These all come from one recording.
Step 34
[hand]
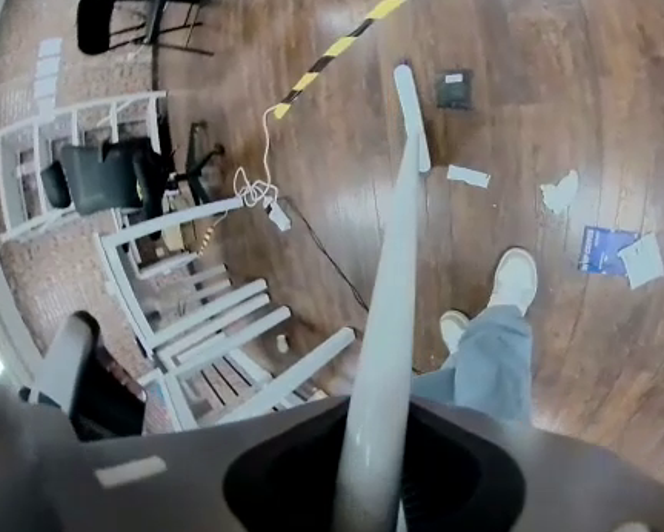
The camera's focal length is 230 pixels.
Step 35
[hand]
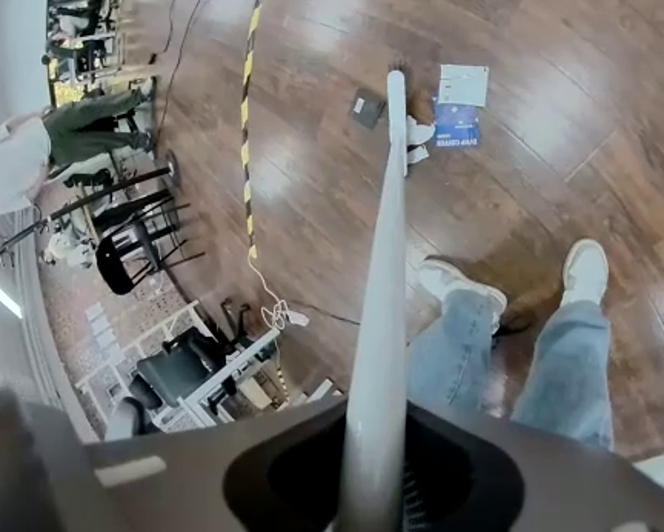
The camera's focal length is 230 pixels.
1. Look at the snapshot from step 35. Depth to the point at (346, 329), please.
Around 1.066 metres.
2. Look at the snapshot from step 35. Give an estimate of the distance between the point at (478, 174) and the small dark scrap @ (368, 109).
0.328 metres or so.
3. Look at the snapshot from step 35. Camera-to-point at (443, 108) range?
Estimated at 0.423 metres.
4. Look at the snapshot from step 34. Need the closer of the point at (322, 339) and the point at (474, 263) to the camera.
The point at (474, 263) is closer to the camera.
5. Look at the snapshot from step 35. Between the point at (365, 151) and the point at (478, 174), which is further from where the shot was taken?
The point at (365, 151) is deeper.
